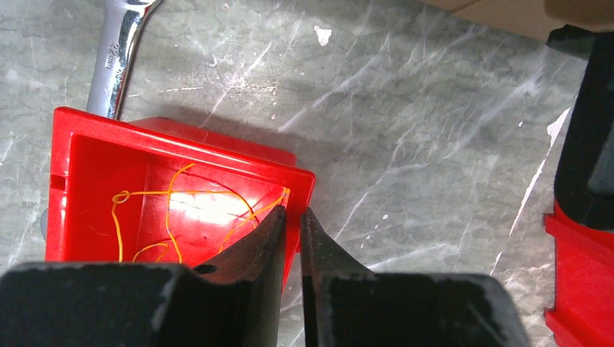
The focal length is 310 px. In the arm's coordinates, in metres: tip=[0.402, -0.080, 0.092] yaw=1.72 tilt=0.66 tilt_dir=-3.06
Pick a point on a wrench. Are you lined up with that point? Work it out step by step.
Wrench: at (122, 46)
Where the gripper would land if lowered vertically: (292, 175)
Offset right in the image: about -0.108 m
Offset up in the image: about 0.085 m
Image right, in the arm's axes = (cos(yaw), sin(yaw)) = (cos(1.72), sin(1.72)) = (-0.149, 0.989)
Image up, in the arm's axes = (-sin(yaw), cos(yaw)) = (-0.989, -0.149)
Move = offset right * image right + offset up * image up = -0.108 * (-0.149, 0.989) + 0.085 * (-0.989, -0.149) = (-0.068, -0.119) m
Goal = tip + move = (0.402, -0.080) + (-0.068, -0.119) = (0.334, -0.199) m
Distance to move = sqrt((-0.068)^2 + (-0.119)^2) = 0.137 m
Lined up (within 0.02 m)? 0.137 >= 0.02, so no
